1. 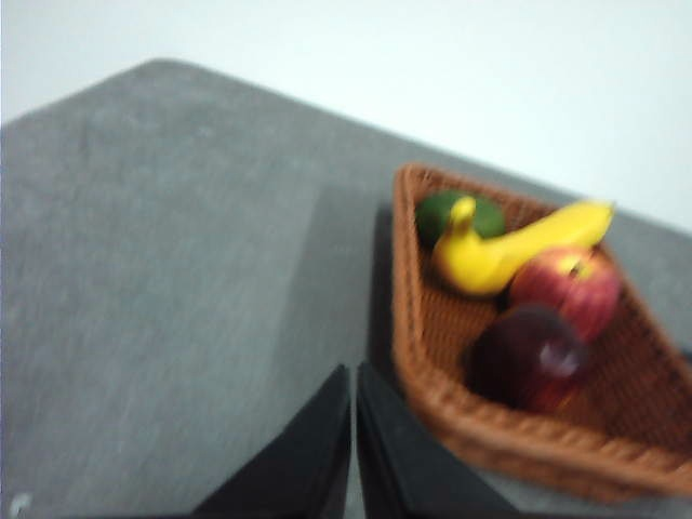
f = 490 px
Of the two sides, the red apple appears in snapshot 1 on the right.
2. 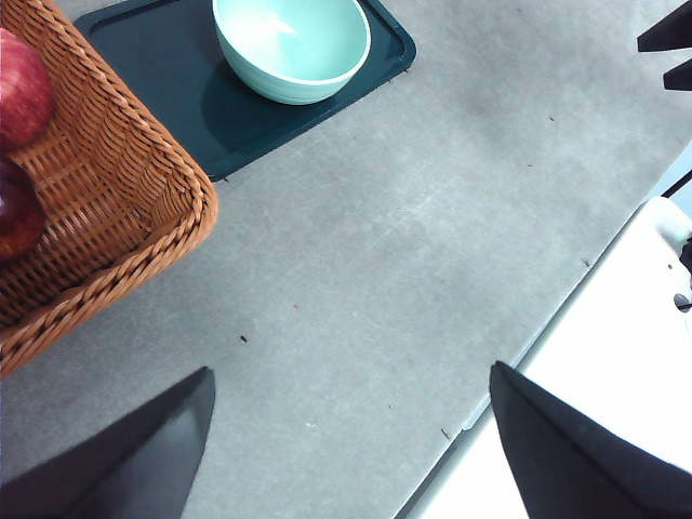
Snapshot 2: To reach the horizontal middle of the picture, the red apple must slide right.
